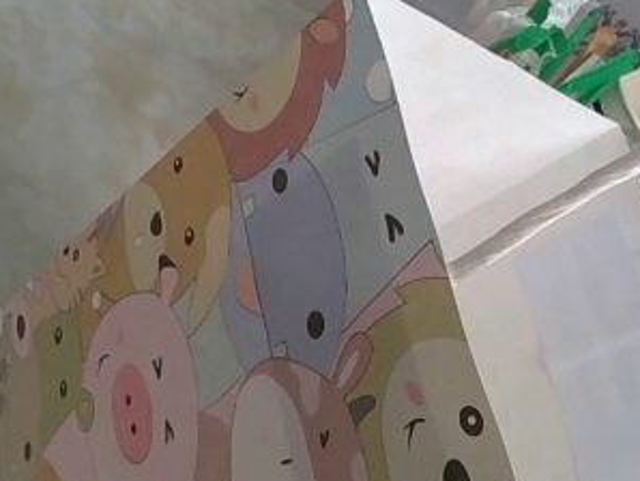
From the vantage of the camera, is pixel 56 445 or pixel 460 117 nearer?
pixel 460 117

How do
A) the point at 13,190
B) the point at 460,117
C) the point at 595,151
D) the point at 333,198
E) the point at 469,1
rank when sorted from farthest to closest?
the point at 469,1 → the point at 13,190 → the point at 595,151 → the point at 460,117 → the point at 333,198

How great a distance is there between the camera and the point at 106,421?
244 mm

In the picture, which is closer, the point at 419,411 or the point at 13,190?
the point at 419,411

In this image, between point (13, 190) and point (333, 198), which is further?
point (13, 190)

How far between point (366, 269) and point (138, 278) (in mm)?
89

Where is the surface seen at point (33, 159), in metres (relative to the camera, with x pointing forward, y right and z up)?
(0.443, -0.145, 0.041)

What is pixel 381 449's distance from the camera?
16.5cm

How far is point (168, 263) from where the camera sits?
22.9cm

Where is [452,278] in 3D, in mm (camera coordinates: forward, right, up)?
(161, 25, -7)

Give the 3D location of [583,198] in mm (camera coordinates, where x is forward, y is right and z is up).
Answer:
(147, 47, 7)

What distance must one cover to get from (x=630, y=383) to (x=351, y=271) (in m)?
0.110

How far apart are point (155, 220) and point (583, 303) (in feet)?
0.421

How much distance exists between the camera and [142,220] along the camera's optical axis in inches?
9.55

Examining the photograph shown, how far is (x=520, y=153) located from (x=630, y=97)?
0.268m

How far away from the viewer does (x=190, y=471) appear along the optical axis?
212 millimetres

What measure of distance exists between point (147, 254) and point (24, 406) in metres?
0.085

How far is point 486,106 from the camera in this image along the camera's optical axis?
0.220 m

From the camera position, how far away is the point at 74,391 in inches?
10.26

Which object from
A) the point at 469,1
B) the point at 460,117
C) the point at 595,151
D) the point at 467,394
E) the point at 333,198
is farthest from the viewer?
the point at 469,1

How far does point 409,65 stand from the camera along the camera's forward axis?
194 mm

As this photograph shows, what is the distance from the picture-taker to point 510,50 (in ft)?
1.203

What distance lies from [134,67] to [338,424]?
0.390 metres
